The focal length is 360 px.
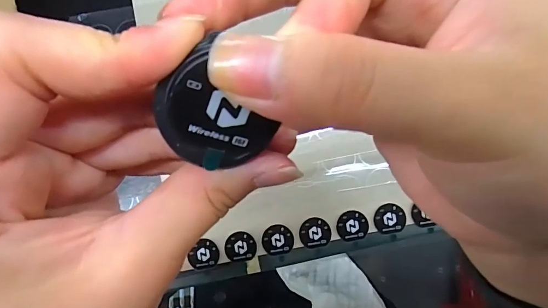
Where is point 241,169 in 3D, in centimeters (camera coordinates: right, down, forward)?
(-0.8, 0.4, 8.8)

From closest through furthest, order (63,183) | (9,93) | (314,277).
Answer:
(9,93) < (63,183) < (314,277)

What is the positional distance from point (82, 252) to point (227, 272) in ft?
0.689

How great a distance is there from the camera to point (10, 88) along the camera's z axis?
64mm

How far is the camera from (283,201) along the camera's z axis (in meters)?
0.274

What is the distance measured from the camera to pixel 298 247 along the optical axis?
0.898 ft

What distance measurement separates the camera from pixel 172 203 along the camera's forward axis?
85mm

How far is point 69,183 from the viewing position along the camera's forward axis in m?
0.087

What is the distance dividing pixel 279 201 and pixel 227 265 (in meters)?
0.063

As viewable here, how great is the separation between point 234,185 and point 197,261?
0.666 feet

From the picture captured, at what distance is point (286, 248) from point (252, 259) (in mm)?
28

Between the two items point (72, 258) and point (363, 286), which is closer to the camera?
point (72, 258)

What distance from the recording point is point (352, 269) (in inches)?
15.35

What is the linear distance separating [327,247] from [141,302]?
0.682ft

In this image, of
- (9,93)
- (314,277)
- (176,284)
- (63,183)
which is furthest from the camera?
(314,277)

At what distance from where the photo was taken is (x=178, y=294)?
14.93 inches

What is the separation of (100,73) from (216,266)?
0.232 m

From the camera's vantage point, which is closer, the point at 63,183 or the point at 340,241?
the point at 63,183

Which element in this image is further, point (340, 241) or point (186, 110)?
point (340, 241)

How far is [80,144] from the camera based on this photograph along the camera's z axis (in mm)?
84

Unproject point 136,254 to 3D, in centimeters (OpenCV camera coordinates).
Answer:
(-3.1, 2.3, 8.2)

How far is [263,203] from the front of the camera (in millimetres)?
275

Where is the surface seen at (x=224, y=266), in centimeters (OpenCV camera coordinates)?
(-3.8, 8.7, 27.5)
